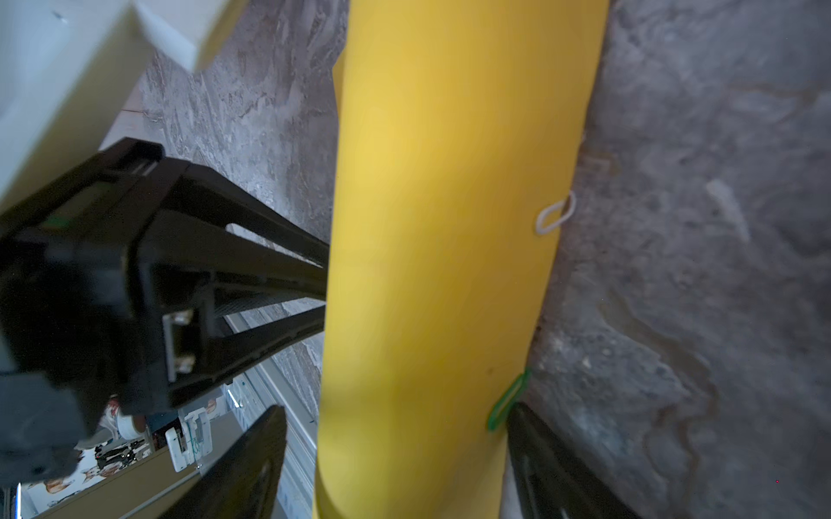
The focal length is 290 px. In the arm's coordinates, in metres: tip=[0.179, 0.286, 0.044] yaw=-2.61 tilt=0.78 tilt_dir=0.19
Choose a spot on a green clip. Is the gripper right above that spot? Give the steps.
Green clip: at (508, 400)
Spot straight below the gripper: (456, 374)
Offset right in the picture ≈ 0.026 m
Offset up in the picture ≈ 0.009 m, ignoring height (the point only appears below the landing spot because of the viewpoint)
Picture right, in the arm's axes = (cos(yaw), sin(yaw)) = (cos(-2.61), sin(-2.61)) = (-0.862, -0.507)
Picture up, in the arm's axes = (-sin(yaw), cos(yaw)) = (0.507, -0.862)
Move = offset right × picture right + offset up × picture up = 0.026 × (-0.862, -0.507) + 0.009 × (0.507, -0.862) = (-0.018, -0.021) m
Target = tip + move = (0.179, 0.286) + (-0.018, -0.021) = (0.161, 0.265) m
Distance to move = √((-0.018)² + (-0.021)²) = 0.028 m
Lined up (within 0.02 m)? 0.028 ≥ 0.02, so no
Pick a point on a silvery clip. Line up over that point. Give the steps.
Silvery clip: at (555, 218)
Spot straight below the gripper: (456, 374)
Offset right in the picture ≈ 0.033 m
Offset up in the picture ≈ 0.063 m
Picture right, in the arm's axes = (cos(yaw), sin(yaw)) = (cos(-2.61), sin(-2.61)) = (-0.862, -0.507)
Picture up, in the arm's axes = (-sin(yaw), cos(yaw)) = (0.507, -0.862)
Move = offset right × picture right + offset up × picture up = 0.033 × (-0.862, -0.507) + 0.063 × (0.507, -0.862) = (0.003, -0.071) m
Target = tip + move = (0.179, 0.286) + (0.003, -0.071) = (0.182, 0.215) m
Distance to move = √(0.003² + (-0.071)²) = 0.071 m
Already lined up (within 0.02 m)? 0.071 ≥ 0.02, so no
